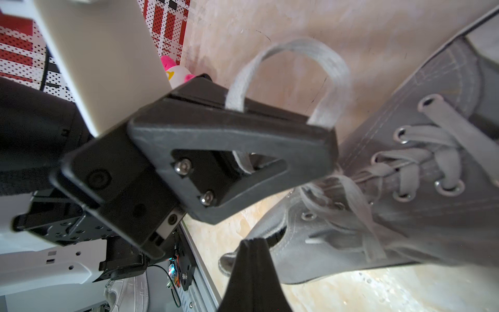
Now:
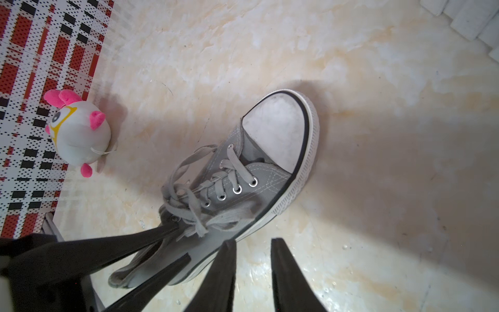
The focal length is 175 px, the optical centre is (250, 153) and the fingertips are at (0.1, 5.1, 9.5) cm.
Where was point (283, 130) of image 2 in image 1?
out of view
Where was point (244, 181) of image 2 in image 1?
[483, 174]
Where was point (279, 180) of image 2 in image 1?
out of view
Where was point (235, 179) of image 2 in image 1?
[457, 167]
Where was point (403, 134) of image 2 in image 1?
out of view
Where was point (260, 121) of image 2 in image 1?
out of view
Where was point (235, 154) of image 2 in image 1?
[459, 115]
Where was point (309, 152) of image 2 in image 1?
out of view
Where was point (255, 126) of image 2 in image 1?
out of view
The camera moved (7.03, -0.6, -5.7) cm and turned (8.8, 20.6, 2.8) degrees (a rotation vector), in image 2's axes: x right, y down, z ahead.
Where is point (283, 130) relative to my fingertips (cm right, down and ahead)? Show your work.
Match in image 1: out of view, so can't triangulate
Depth by eye: about 15.2 cm
Right of the camera: about 2.9 cm
Down from the camera: about -1.8 cm
From the fingertips = (right, down, depth) - fingertips = (2.9, -1.8, 15.2) - (0.1, 5.1, 9.5) = (2.8, -6.9, 5.7) cm
Between the fingers? no
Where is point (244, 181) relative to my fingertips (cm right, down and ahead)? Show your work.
Match in image 1: (483, 174)
Lens distortion: small
Corrected for the turn = (483, 174) rotated by (-8.8, -20.6, -2.8) degrees = (365, 185)
Parallax in x = 365 - 244 = 121 px
Pixels from centre = 365 - 250 = 115 px
Depth = (focal length * move right - pixels from centre * move ahead) / parallax = (175 * 7.03 - 115 * (-5.7)) / 121 = (1230.25 - (-655.5)) / 121 = 1885.75 / 121 = 15.6 cm
Right of the camera = (x - centre x) * depth / focal length = (244 - 250) * 15.6 / 175 = -0.5 cm
Down from the camera = (y - centre y) * depth / focal length = (181 - 153) * 15.6 / 175 = 2.5 cm
From the fingertips = (right, down, depth) - fingertips = (-0.5, 2.5, 15.6) - (0.1, 5.1, 9.5) = (-0.6, -2.6, 6.1) cm
Between the fingers? no
